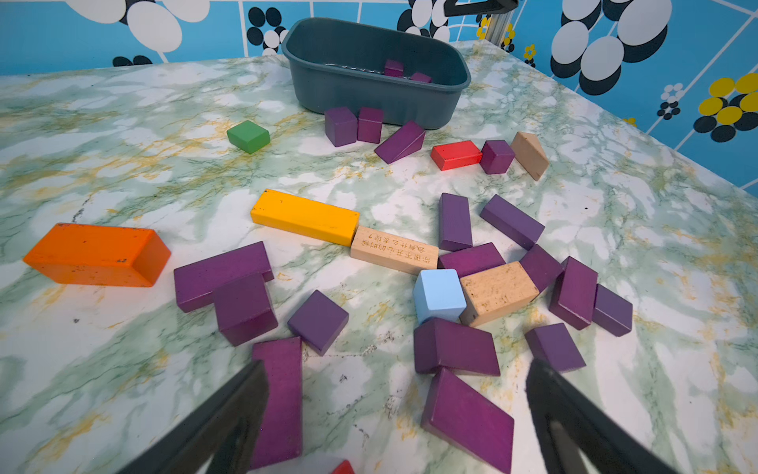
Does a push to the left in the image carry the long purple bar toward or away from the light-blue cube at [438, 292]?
away from
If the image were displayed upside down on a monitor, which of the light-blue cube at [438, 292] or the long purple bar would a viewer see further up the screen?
the long purple bar
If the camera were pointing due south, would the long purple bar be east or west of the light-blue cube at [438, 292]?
east
